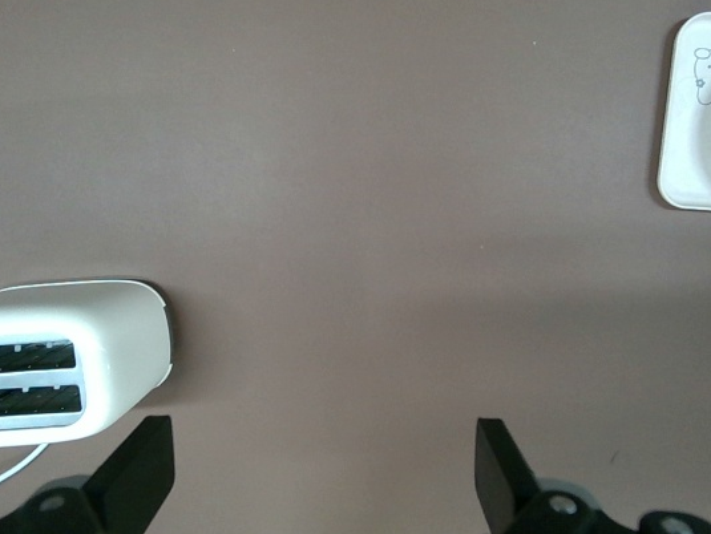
### Say the depth of the spot at pixel column 431, row 263. Answer in a sentence.
The depth is 61.3 cm.

### How far does the camera sit from the spot at pixel column 661, row 363? Tell me briefly.
Maybe 62.9 cm.

### Taking depth into account, what's the distance between the counter at column 352, row 168 and the spot at pixel column 431, row 263? Answer in a sentence.
I'd say 14.6 cm.

### Camera distance of the counter at column 352, row 168? Tell me briefly.
Somewhere near 59.9 cm.

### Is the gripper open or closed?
Open

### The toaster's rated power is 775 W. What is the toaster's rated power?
775 W

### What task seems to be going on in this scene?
The task isn't clear, but it may involve making toast.

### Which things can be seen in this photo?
Toaster, white tray, tabletop, gripper fingers

